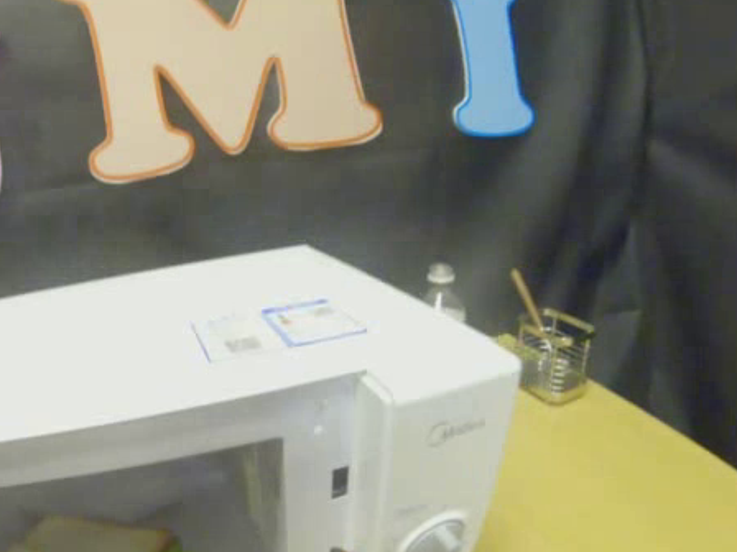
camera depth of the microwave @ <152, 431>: 8 in
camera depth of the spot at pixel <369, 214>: 27 in
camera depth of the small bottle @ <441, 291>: 25 in
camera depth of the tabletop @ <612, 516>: 17 in
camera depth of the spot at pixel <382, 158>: 27 in
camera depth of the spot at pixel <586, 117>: 32 in
